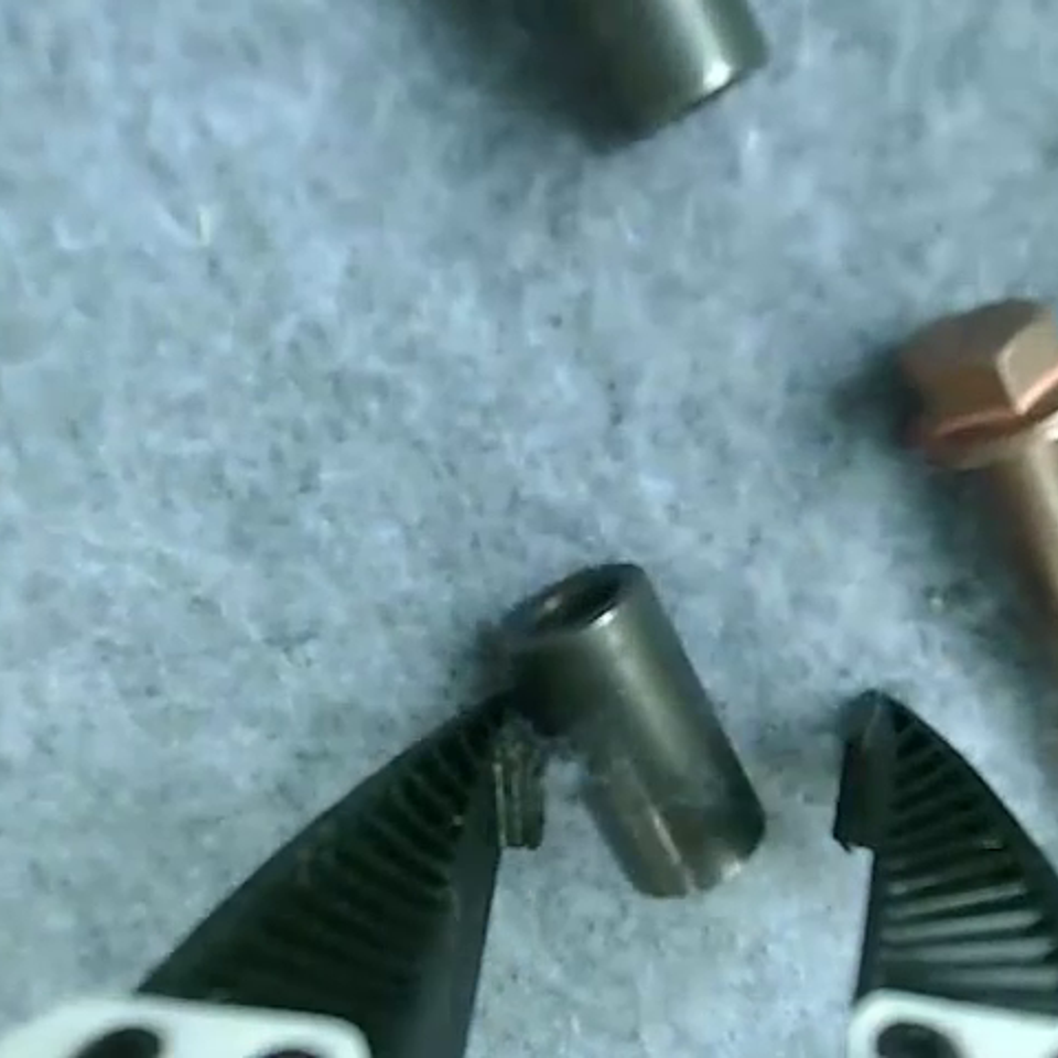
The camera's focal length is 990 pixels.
width of the dark metal sleeve at pixel 605,677 in scene (millimetres): 15
the dark metal sleeve at pixel 605,677 end-to-end length (millimetres): 38
the dark metal sleeve at pixel 605,677 distance to camera (millimetres): 103
